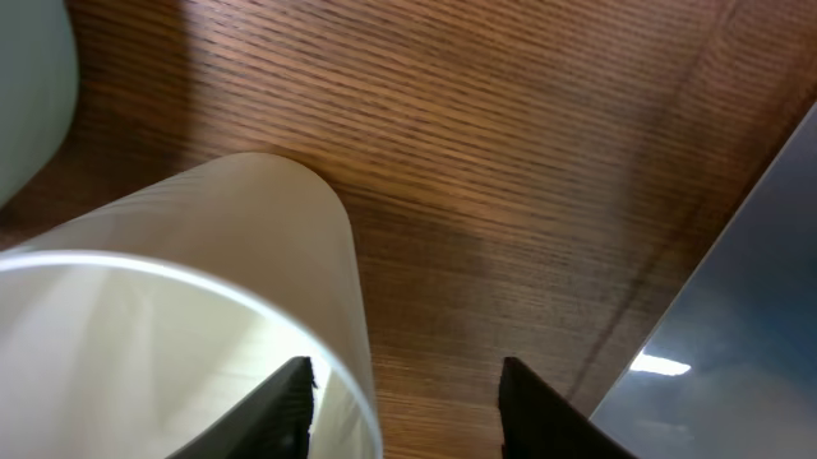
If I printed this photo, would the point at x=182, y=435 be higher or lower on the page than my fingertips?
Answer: lower
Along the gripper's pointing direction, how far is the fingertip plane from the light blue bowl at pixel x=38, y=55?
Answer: around 40 mm
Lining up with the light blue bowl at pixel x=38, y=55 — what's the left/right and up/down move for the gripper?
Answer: 91 mm left, 66 mm up
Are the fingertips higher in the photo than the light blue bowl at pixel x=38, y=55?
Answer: no
